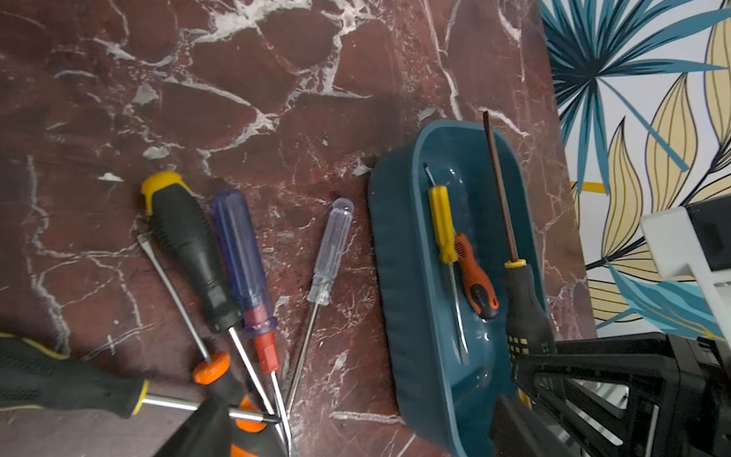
Quick one: the spot at pixel <362, 454> or the spot at pixel <176, 120>, which is farther out from the camera?
the spot at pixel <362, 454>
Determine the distance from the spot at pixel <617, 347> to the spot at pixel <546, 375>. In centimeters, please.
~4.4 centimeters
From the viewpoint of this shot, is the spot at pixel <546, 375> under 10 centimeters away?
no
I want to know how far the spot at pixel <590, 351> is from the camera. In centimeters, please.
~23.5 centimeters
How far is the spot at pixel <617, 347> from where the picture was taken (centimeters)?
~23.1 centimeters
